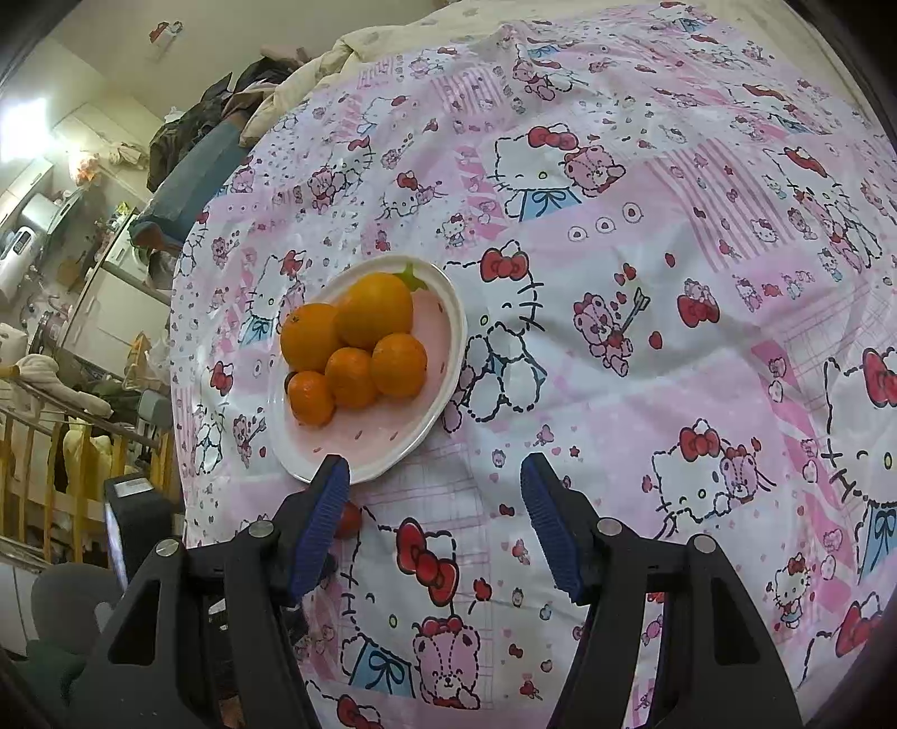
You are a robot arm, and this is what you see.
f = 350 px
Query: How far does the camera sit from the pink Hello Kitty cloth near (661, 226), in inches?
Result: About 6.9 in.
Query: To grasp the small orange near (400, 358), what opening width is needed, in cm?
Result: About 3.7 cm.
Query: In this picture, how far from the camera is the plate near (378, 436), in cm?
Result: About 24.6 cm.
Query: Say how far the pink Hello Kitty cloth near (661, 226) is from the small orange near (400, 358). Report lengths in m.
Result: About 0.197 m.
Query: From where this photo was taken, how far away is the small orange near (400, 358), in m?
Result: About 0.223 m.
